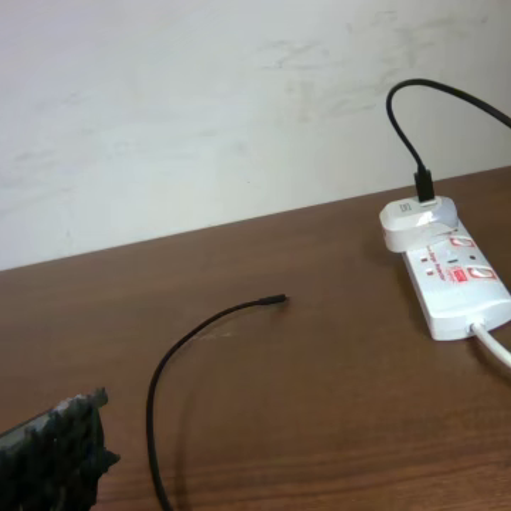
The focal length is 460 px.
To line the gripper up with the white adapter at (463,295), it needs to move 4.0 inches right.
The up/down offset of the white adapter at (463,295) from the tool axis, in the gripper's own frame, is 4.0 inches down.
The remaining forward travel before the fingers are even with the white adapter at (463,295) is 9.1 inches.
